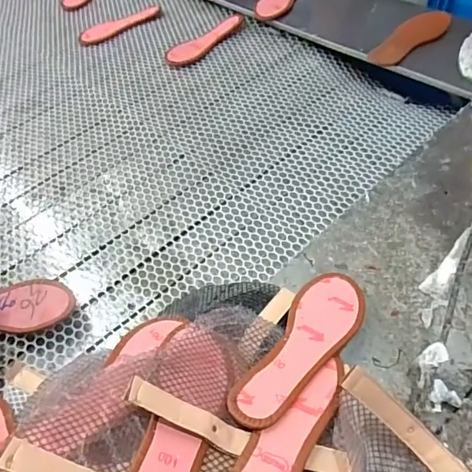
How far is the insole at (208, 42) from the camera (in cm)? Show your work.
Endpoints: (166, 61), (243, 20)
Actual span ≈ 20.3 cm
Span in the image = √((243 - 166)² + (61 - 20)²) = 87 px
Focal length ≈ 440 px
Depth = focal length · actual span / span in the image = 440 · 20.3 / 87 = 102.7 cm
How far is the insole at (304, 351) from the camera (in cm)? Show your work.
Endpoints: (354, 281), (237, 421)
Actual span ≈ 19.8 cm
Span in the image = √((354 - 237)² + (421 - 281)²) = 182 px
Depth = focal length · actual span / span in the image = 440 · 19.8 / 182 = 47.9 cm
